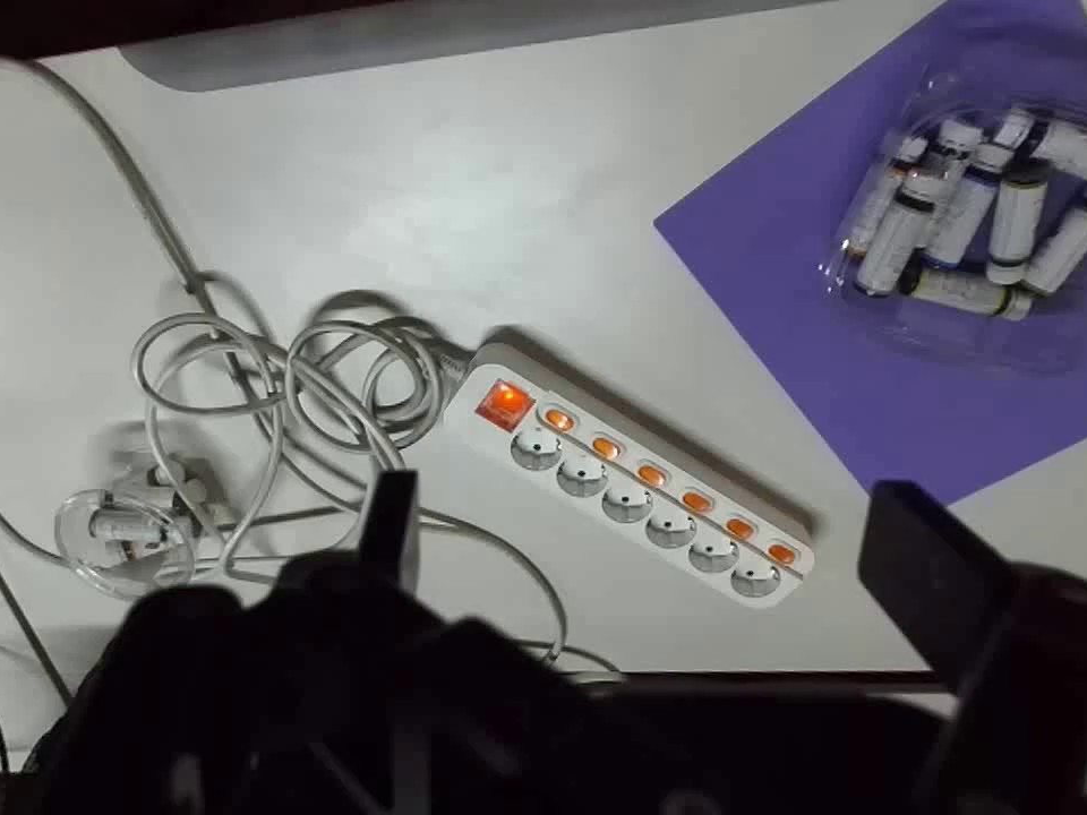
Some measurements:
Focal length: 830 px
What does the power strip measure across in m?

0.085 metres

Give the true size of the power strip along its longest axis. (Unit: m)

0.315 metres

